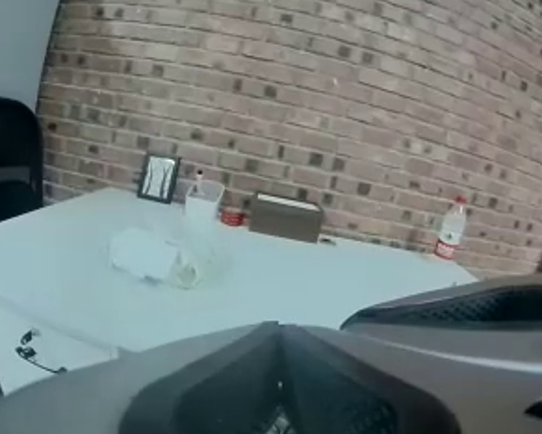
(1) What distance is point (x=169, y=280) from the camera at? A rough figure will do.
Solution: Roughly 44 centimetres from the viewpoint.
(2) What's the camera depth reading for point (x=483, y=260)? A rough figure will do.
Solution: About 96 centimetres from the camera.
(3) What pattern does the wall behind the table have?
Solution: The wall has a brick pattern, with scattered darker bricks among the lighter ones.
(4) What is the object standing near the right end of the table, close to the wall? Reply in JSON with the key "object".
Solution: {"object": "clear plastic bottle with a red cap"}
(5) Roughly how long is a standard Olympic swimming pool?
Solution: 50 metres
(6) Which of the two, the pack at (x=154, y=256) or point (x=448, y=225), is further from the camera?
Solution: Point (x=448, y=225) is deeper.
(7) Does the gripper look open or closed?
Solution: The gripper looks closed, with its two dark fingers meeting in the middle.
